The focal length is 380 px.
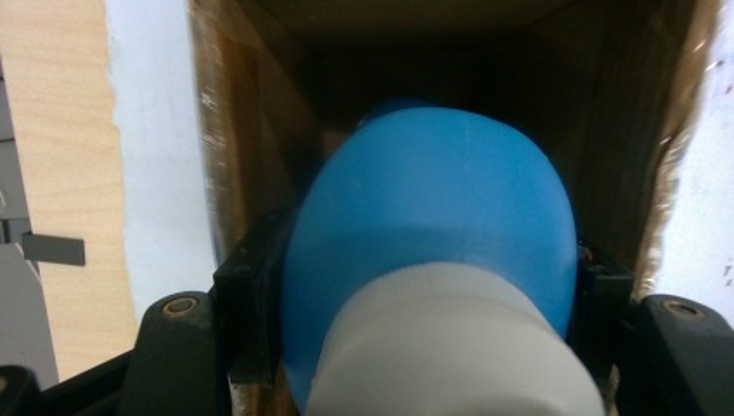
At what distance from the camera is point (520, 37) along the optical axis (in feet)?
0.520

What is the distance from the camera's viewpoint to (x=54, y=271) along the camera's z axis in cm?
28.7

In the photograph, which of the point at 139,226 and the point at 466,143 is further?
the point at 139,226

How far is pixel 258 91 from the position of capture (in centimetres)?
10.2

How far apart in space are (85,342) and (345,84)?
292 millimetres

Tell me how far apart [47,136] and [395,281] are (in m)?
0.310

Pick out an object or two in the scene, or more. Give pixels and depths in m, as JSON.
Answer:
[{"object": "white cap", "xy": [450, 345], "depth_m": 0.047}, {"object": "blue bottle", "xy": [433, 226], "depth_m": 0.068}, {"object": "open cardboard box", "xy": [241, 156], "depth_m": 0.088}]

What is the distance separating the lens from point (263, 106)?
10.7 cm

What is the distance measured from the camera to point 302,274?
0.245 ft

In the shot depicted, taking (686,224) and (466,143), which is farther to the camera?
(686,224)

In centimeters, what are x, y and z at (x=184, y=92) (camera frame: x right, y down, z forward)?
(-11.8, -7.5, 24.1)

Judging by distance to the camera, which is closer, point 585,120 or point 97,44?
point 585,120

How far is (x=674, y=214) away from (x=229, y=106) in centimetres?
29.0

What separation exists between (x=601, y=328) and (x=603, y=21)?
81 millimetres

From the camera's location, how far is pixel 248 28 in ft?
0.302

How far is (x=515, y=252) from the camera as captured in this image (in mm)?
70

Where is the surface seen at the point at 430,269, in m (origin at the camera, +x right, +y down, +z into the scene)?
(0.010, 0.010, 0.063)

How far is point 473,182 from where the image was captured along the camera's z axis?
0.232 feet
